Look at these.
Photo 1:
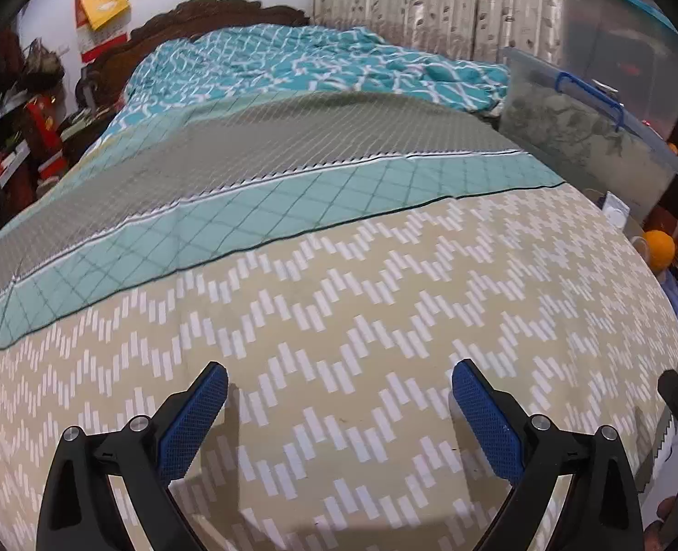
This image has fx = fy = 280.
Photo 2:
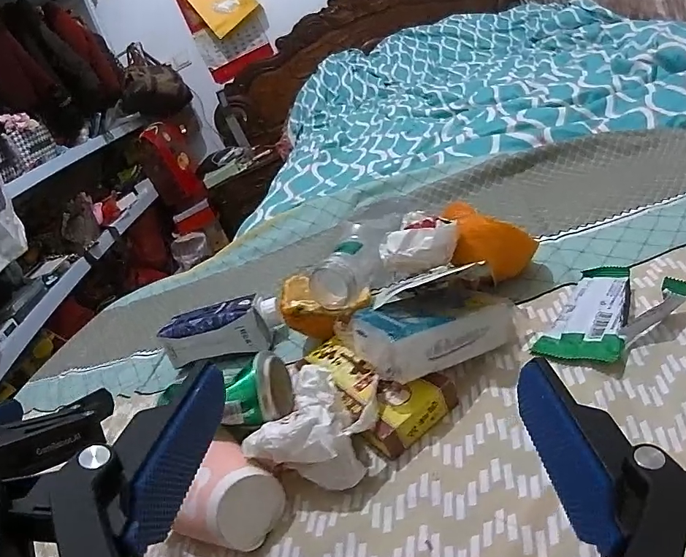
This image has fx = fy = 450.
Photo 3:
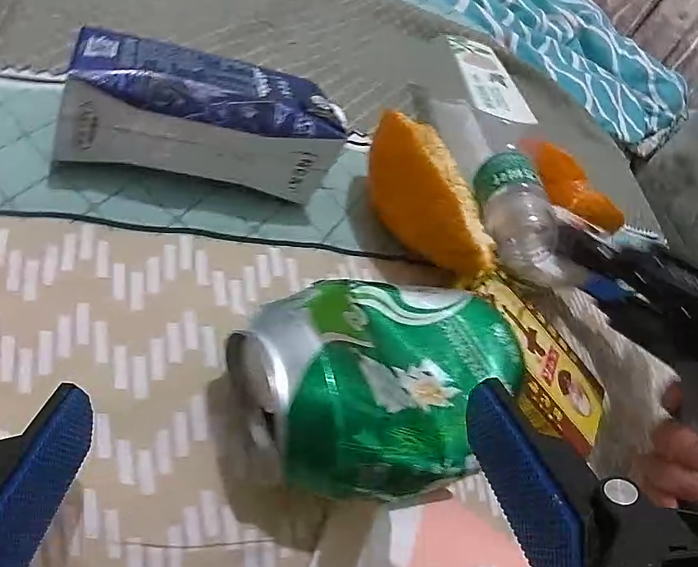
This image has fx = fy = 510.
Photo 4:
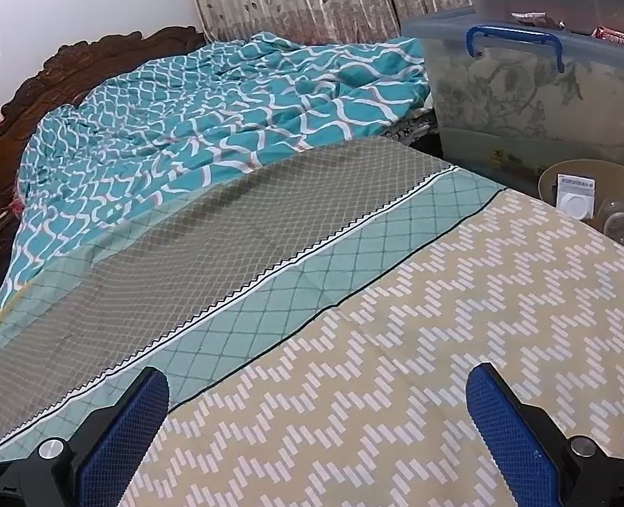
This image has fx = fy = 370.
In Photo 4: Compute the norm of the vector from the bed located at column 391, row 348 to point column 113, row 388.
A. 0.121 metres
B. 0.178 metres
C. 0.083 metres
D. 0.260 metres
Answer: D.
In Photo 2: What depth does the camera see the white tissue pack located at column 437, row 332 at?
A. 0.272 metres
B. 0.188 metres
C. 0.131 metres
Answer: A.
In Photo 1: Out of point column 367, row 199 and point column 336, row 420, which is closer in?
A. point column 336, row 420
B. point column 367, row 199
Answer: A.
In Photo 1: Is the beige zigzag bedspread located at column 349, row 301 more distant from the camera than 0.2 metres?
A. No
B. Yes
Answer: A.
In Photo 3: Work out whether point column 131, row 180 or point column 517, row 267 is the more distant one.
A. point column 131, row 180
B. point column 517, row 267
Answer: B.
